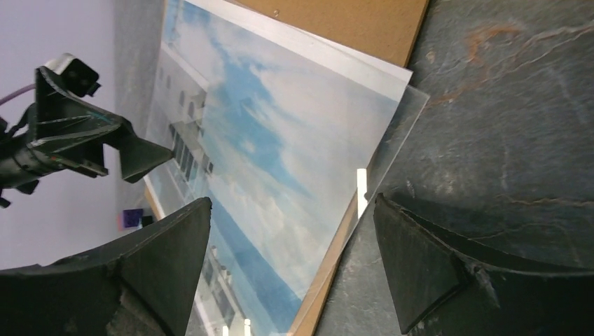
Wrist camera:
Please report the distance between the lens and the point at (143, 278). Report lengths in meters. About 0.082 m from the camera.
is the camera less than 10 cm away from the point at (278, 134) No.
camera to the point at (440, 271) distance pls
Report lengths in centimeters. It's about 8.1 cm away.
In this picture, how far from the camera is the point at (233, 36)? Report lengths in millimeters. Depth: 261 mm.
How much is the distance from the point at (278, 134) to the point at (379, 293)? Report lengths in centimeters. They're about 11.9 cm apart.
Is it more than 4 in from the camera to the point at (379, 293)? Yes.
